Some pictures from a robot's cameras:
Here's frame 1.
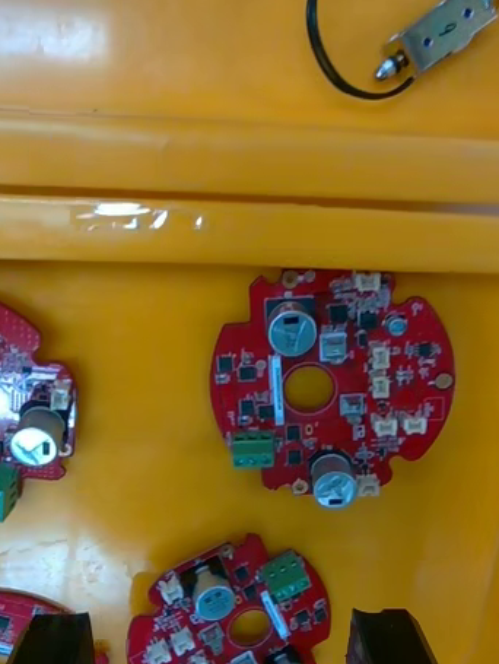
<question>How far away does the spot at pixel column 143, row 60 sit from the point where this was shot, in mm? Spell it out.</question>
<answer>One hundred eighty-five millimetres.</answer>
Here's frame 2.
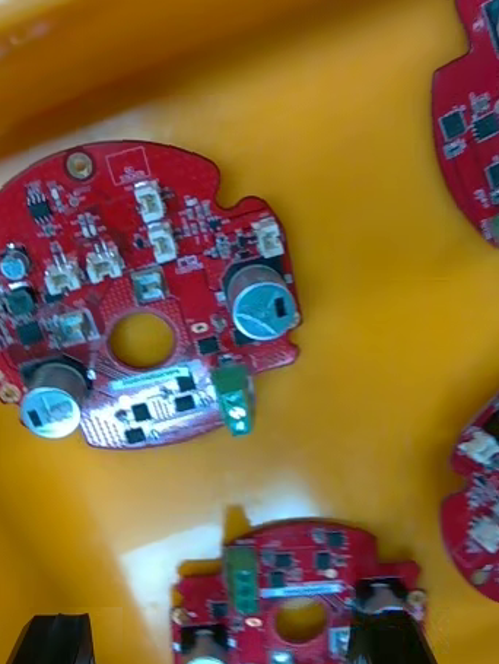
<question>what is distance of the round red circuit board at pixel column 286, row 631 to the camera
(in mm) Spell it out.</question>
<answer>Two hundred four millimetres.</answer>
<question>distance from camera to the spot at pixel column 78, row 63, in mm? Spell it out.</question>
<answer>One hundred nineteen millimetres.</answer>
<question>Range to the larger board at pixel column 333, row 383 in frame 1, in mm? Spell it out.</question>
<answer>Two hundred nineteen millimetres.</answer>
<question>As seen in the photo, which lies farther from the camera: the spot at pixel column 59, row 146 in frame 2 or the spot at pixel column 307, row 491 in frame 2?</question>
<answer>The spot at pixel column 307, row 491 in frame 2.</answer>
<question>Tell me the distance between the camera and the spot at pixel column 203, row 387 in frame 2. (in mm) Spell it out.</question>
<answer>One hundred seventy-one millimetres.</answer>
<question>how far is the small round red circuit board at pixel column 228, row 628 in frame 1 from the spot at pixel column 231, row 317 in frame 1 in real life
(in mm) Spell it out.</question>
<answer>One hundred thirty-six millimetres.</answer>
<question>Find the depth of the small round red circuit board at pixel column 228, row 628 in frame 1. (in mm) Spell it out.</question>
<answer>Two hundred forty millimetres.</answer>
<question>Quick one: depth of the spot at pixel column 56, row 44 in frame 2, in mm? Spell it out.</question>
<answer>One hundred four millimetres.</answer>
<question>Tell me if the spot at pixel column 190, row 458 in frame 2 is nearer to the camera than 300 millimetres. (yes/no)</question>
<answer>Yes.</answer>
